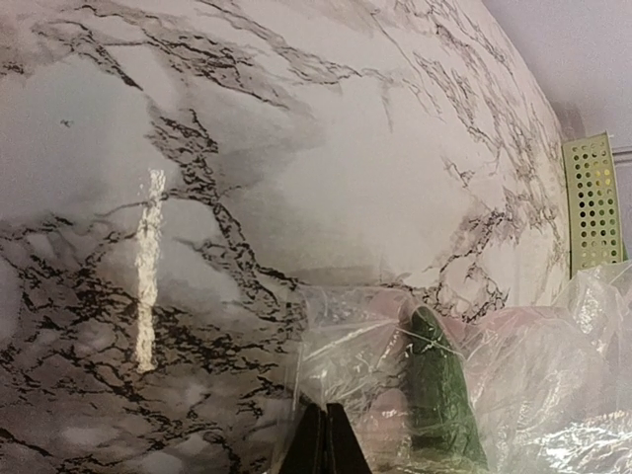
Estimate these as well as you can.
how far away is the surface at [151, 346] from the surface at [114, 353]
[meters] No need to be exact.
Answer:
0.01 m
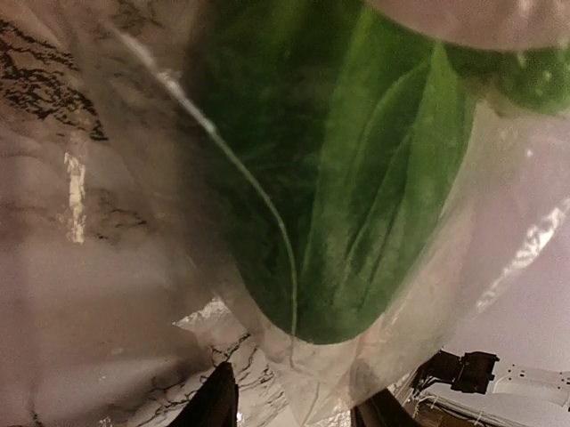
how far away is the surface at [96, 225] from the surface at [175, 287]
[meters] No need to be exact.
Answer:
0.03 m
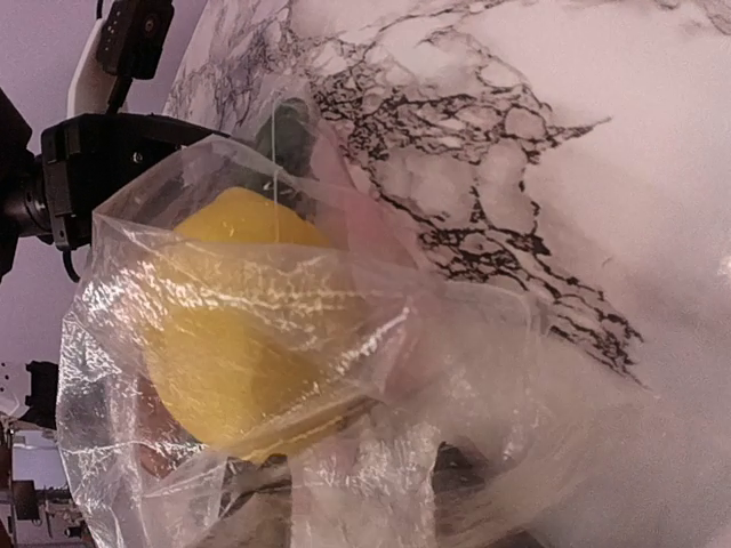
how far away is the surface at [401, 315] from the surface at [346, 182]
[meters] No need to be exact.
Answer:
0.06 m
